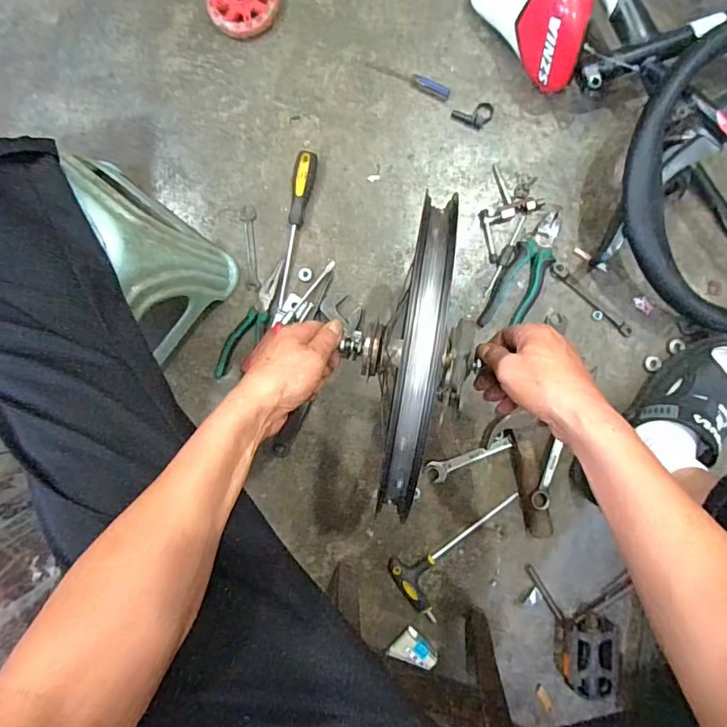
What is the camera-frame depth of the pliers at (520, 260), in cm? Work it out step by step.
Edges: (559, 211), (509, 322)
Actual size parallel to the image plane: about 16.9 cm
Size in pixels = sqrt((559 - 509)^2 + (322 - 211)^2) = 122 px
Focal length: about 500 px
Distance from the camera = focal length * actual size / size in pixels = 500 * 16.9 / 122 = 69.3 cm
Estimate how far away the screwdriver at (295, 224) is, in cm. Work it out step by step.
Edges: (309, 150), (278, 305)
Actual size parallel to the image plane: about 22.2 cm
Size in pixels = sqrt((309 - 278)^2 + (305 - 150)^2) = 158 px
Distance from the camera = focal length * actual size / size in pixels = 500 * 22.2 / 158 = 70.3 cm
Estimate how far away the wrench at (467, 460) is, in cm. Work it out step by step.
Edges: (425, 476), (512, 445)
Actual size parallel to the image plane: about 12.9 cm
Size in pixels = sqrt((512 - 425)^2 + (476 - 445)^2) = 92 px
Distance from the camera = focal length * actual size / size in pixels = 500 * 12.9 / 92 = 70.1 cm
